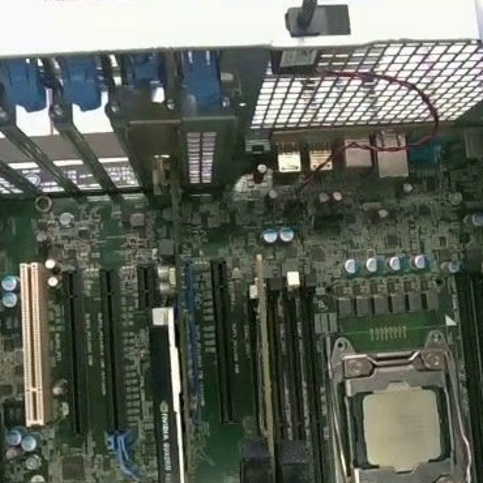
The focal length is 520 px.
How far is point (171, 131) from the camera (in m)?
0.200
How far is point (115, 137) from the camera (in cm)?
21.1
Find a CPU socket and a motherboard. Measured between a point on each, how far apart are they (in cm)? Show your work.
CPU socket: at (402, 445), depth ~ 28.7 cm
Motherboard: at (120, 290), depth ~ 29.0 cm
Difference across the image ~ 18.0 cm
Depth difference = 29.0 - 28.7 = 0.3 cm
Distance = sqrt(difference across the image**2 + depth difference**2) = sqrt(18.0**2 + 0.3**2) = 18.0 cm
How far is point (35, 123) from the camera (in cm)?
19.6
